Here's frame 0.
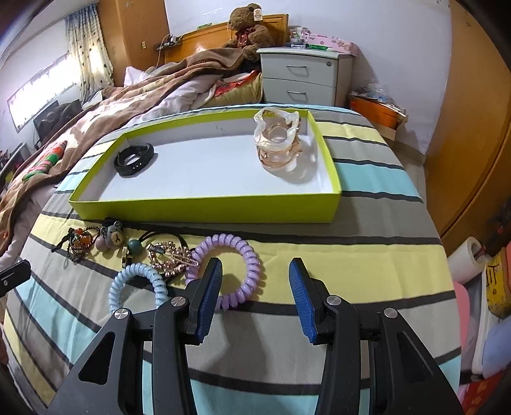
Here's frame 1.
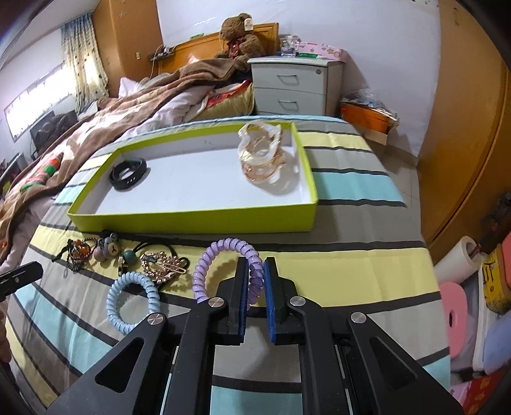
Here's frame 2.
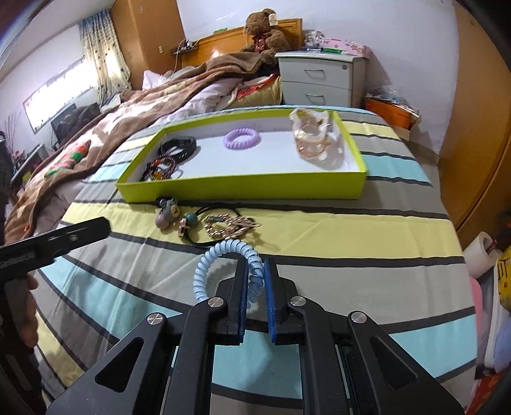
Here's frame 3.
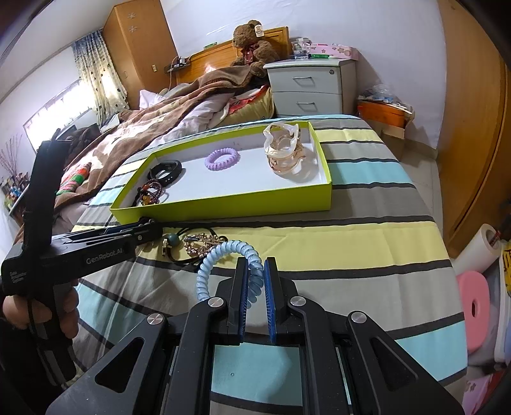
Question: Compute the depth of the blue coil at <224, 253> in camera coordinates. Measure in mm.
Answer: 143 millimetres

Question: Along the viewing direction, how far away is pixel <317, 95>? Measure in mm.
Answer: 797 millimetres

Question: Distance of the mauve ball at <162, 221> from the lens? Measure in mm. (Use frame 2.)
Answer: 178 millimetres

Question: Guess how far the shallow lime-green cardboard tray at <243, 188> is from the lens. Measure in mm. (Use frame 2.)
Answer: 178 millimetres

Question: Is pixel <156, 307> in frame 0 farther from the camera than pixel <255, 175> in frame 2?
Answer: No

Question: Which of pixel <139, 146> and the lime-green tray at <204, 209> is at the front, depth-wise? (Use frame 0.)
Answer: The lime-green tray at <204, 209>

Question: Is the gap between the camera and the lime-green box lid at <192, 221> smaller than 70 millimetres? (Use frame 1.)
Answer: No

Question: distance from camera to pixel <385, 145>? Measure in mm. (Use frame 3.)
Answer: 237 millimetres

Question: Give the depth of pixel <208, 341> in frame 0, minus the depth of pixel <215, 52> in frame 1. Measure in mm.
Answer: -1096 millimetres

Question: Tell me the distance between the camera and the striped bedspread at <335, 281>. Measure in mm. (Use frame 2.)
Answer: 127 millimetres

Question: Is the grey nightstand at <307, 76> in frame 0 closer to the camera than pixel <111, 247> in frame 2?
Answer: No

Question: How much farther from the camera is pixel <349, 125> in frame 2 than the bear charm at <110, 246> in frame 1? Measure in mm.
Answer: 124 millimetres

